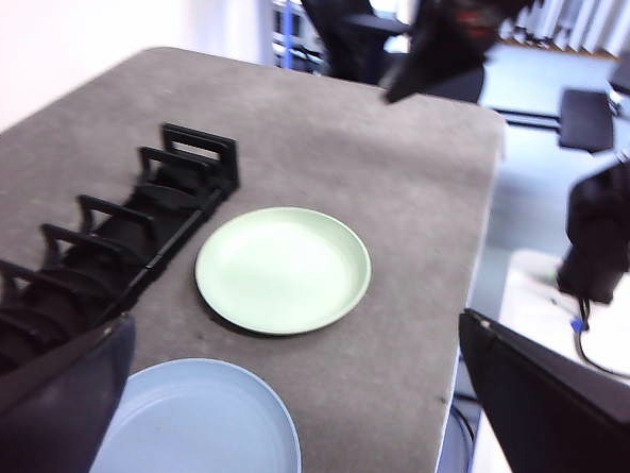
How far does the TCP still need to travel forward to reach the level of the plate near x=284, y=269?
Approx. 41.2 cm.

